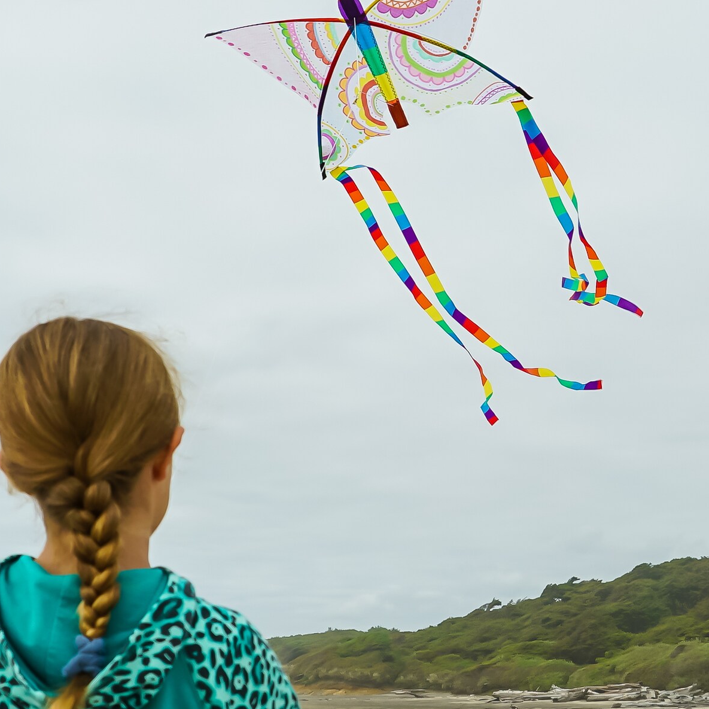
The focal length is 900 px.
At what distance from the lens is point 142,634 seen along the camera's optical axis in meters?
0.95

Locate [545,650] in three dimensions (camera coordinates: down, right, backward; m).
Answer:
(4.28, 2.77, -13.28)

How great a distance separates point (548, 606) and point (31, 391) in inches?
604

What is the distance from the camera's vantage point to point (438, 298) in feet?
15.7

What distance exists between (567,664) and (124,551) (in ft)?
40.9

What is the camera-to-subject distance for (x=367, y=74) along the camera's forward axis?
572cm

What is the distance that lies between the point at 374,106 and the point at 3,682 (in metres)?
5.16

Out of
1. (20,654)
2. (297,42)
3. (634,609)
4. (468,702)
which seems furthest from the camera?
(634,609)

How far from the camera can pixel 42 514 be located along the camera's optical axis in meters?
1.03

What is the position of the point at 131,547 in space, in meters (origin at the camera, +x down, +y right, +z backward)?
(0.22, -0.25, -1.02)

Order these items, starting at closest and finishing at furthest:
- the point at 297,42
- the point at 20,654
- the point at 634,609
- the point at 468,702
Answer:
the point at 20,654
the point at 297,42
the point at 468,702
the point at 634,609

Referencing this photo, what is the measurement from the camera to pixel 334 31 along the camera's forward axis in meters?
5.75

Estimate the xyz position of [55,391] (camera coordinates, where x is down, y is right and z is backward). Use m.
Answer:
(0.04, -0.33, -1.00)

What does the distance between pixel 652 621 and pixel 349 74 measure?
38.3 feet

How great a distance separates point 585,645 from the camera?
13452mm

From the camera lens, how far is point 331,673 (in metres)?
13.0

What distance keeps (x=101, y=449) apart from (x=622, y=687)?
10343 mm

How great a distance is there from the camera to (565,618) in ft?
47.3

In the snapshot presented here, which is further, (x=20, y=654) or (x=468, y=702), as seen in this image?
(x=468, y=702)

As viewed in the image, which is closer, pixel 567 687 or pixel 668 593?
pixel 567 687

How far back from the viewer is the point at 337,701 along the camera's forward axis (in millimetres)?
10611

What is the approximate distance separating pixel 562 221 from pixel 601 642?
1043 centimetres

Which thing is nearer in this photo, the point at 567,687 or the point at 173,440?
the point at 173,440
